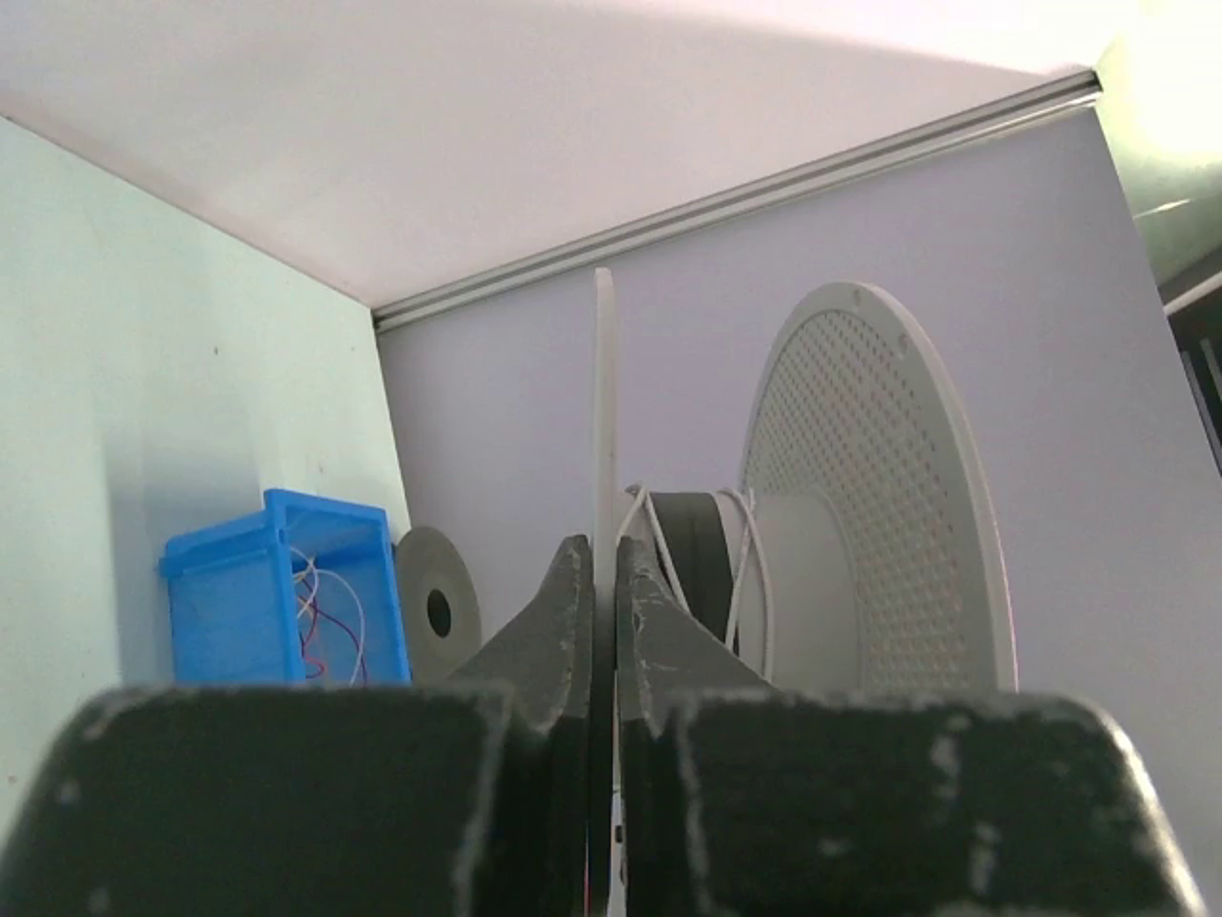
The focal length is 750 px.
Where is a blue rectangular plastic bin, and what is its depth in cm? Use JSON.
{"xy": [239, 621], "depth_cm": 54.1}
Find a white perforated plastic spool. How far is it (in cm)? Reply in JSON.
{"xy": [860, 438], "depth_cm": 19.1}
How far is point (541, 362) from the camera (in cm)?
101.2
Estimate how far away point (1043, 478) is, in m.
0.867
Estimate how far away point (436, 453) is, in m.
1.031
